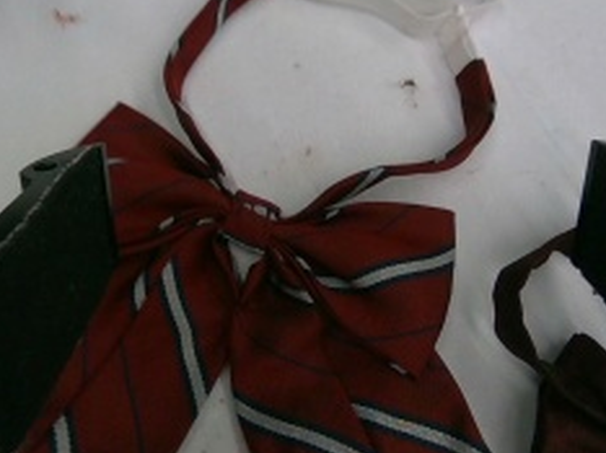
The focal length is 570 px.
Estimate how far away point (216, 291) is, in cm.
17.2
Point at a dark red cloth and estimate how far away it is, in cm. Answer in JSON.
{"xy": [319, 324], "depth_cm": 16.7}
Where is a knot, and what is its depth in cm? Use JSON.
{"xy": [249, 223], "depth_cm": 17.6}
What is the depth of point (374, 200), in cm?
19.5
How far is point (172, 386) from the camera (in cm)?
16.0
